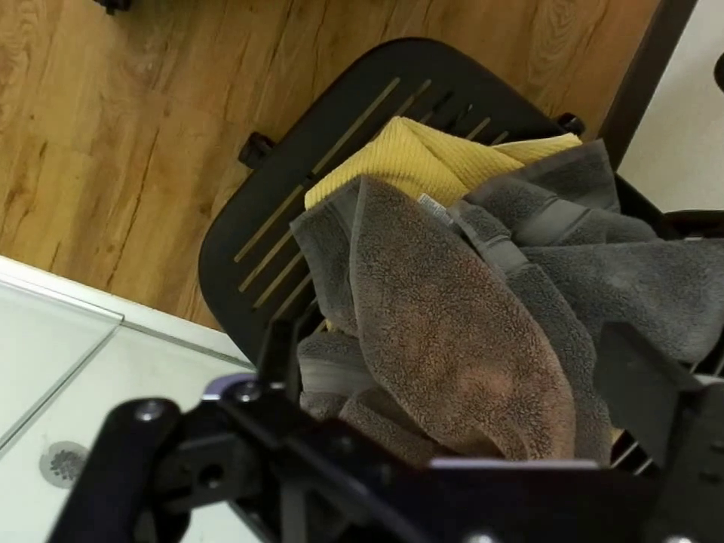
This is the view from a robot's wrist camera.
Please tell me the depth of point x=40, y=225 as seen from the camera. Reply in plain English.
The camera sees point x=40, y=225 at a depth of 107.0 cm.

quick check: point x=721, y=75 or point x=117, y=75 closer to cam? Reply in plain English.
Of point x=721, y=75 and point x=117, y=75, the one in front from the camera's view is point x=721, y=75.

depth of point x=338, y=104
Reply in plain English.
Point x=338, y=104 lies at roughly 62.0 cm from the camera.

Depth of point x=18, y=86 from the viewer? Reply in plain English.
The camera sees point x=18, y=86 at a depth of 100.5 cm.

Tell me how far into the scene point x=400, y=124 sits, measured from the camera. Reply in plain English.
Along the camera's viewing axis, point x=400, y=124 is 57.4 cm out.

